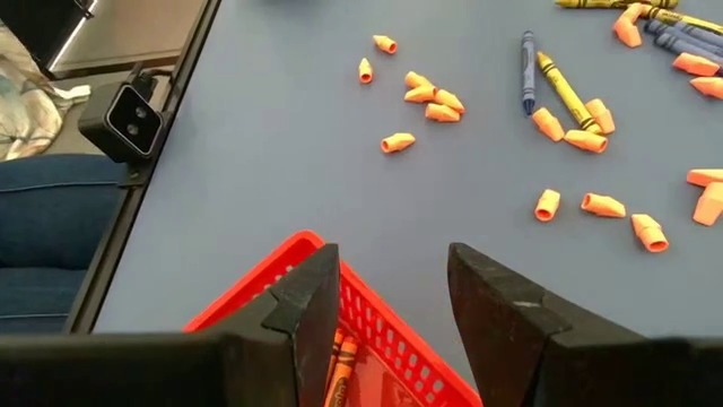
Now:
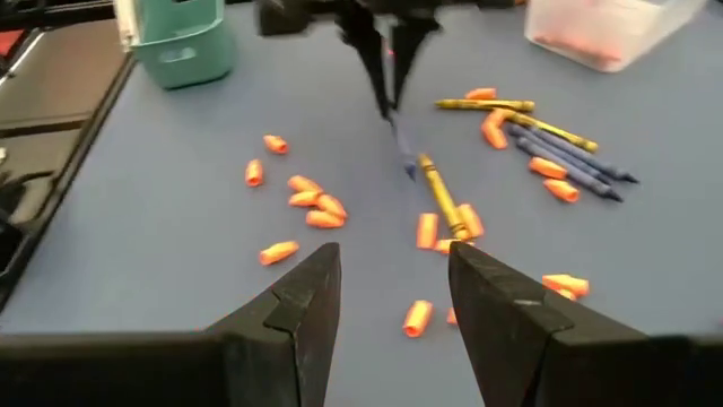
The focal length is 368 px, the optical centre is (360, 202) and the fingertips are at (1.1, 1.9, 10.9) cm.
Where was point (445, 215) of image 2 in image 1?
[573, 111]
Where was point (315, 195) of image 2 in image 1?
[431, 90]
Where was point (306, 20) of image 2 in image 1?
out of view
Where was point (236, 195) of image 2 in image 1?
[349, 93]
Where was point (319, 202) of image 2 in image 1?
[436, 97]
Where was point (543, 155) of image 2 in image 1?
[691, 51]
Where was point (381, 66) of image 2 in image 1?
out of view
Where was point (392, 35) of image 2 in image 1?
out of view
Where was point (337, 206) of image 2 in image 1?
[454, 101]
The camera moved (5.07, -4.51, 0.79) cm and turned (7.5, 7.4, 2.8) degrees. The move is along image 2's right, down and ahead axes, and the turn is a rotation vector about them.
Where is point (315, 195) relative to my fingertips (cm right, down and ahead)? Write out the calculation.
In image 1: (431, 90)
Lens distortion: small
Without the rotation = (431, 90) rotated by (-7.5, -7.4, -2.8) degrees = (377, 140)
Shift in x = 377 - 315 = 62 px
Pixels from centre = 377 - 360 = 17 px
Depth = (focal length · move right - pixels from centre · move ahead) / shift = (368 · 5.07 - 17 · 0.79) / 62 = (1865.76 - 13.43) / 62 = 1852.33 / 62 = 29.9 cm
Right of the camera = (x - centre x) · depth / focal length = (315 - 360) · 29.9 / 368 = -3.7 cm
Down from the camera = (y - centre y) · depth / focal length = (195 - 202) · 29.9 / 368 = -0.6 cm
From the fingertips = (right, down, depth) - fingertips = (-3.7, -0.6, 29.9) - (1.1, 1.9, 10.9) = (-4.8, -2.5, 19.0) cm
Would closing now pinch that exact spot? no
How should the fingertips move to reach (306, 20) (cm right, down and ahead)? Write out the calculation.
In image 1: out of view, so can't triangulate
Estimated depth ≈ 25.1 cm
Right of the camera = (x - centre x) · depth / focal length = (306 - 360) · 25.1 / 368 = -3.7 cm
Down from the camera = (y - centre y) · depth / focal length = (20 - 202) · 25.1 / 368 = -12.4 cm
From the fingertips = (right, down, depth) - fingertips = (-3.7, -12.4, 25.1) - (1.1, 1.9, 10.9) = (-4.8, -14.3, 14.2) cm
Would closing now pinch that exact spot? no
